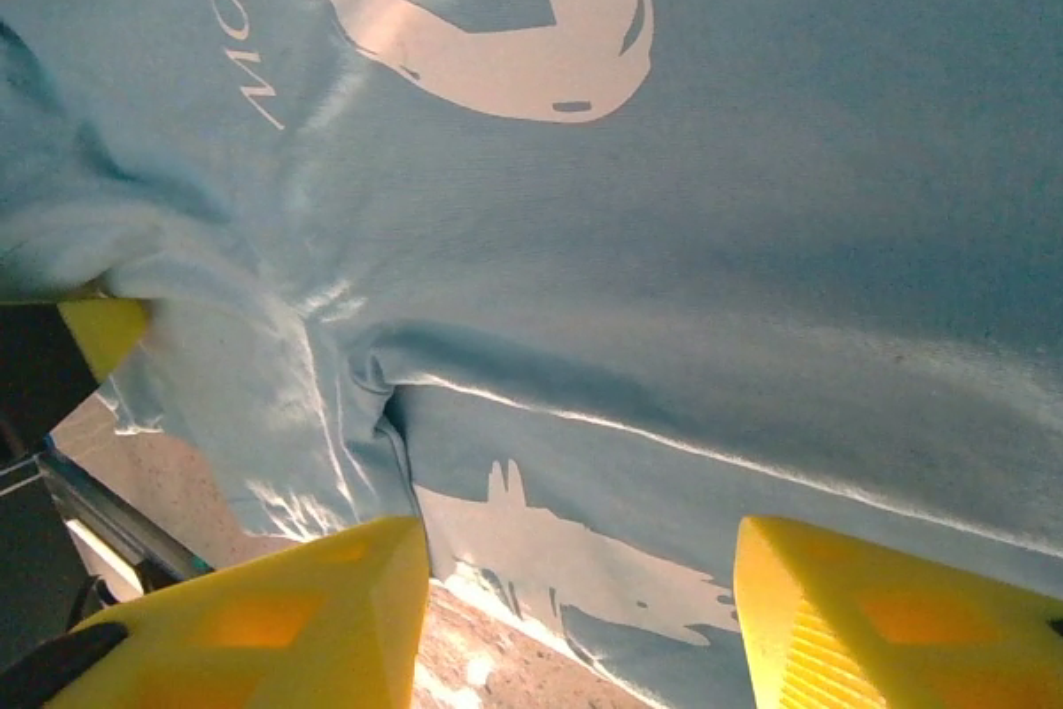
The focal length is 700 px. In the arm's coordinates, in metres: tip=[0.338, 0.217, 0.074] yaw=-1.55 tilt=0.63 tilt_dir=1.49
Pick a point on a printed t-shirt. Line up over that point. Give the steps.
Printed t-shirt: at (744, 213)
Spot straight below the gripper: (757, 364)
Error right in the picture ≈ -0.005 m
Error up in the picture ≈ 0.030 m
Picture right, in the arm's axes = (cos(yaw), sin(yaw)) = (cos(-1.55), sin(-1.55)) = (0.021, -1.000)
Picture up, in the arm's axes = (-sin(yaw), cos(yaw)) = (1.000, 0.021)
Move = error right · picture right + error up · picture up = -0.005 · (0.021, -1.000) + 0.030 · (1.000, 0.021) = (0.030, 0.006) m
Goal = tip + move = (0.338, 0.217) + (0.030, 0.006) = (0.368, 0.223) m
Distance to move = √(0.030² + 0.006²) = 0.031 m
Lined up to begin with (within 0.02 m)? 0.031 ≥ 0.02, so no
